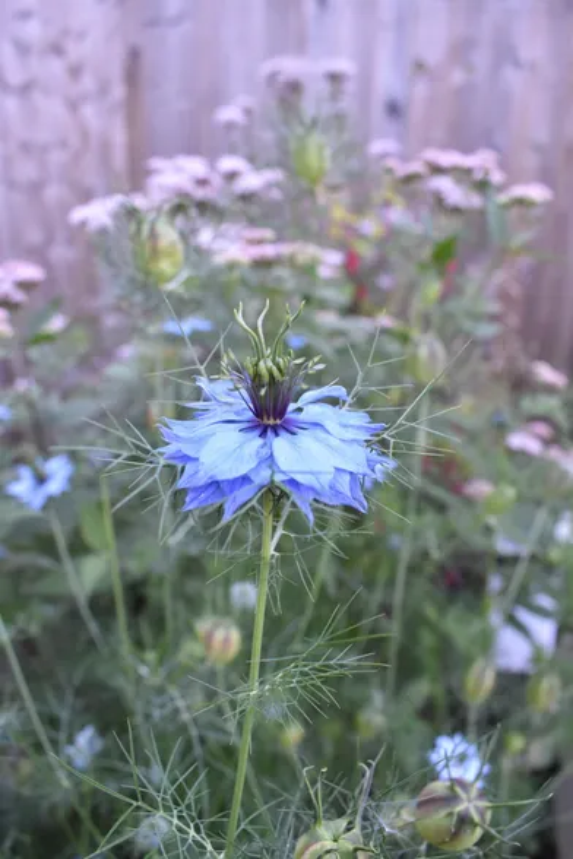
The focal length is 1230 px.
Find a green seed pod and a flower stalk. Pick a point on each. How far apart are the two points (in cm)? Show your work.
Green seed pod: at (452, 815), depth ≈ 29.4 cm
Flower stalk: at (253, 674), depth ≈ 27.0 cm
Gap in the image plane ≈ 6.1 cm
Depth gap = 29.4 - 27.0 = 2.4 cm
Distance = √(gap in the image plane² + depth gap²) = √(6.1² + 2.4²) = 6.6 cm
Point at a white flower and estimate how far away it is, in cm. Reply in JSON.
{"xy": [458, 760], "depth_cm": 35.6}
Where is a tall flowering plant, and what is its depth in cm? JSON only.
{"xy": [271, 463], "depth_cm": 25.6}
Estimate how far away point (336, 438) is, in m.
0.27
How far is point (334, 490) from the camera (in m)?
0.26
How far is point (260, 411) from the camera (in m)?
0.27
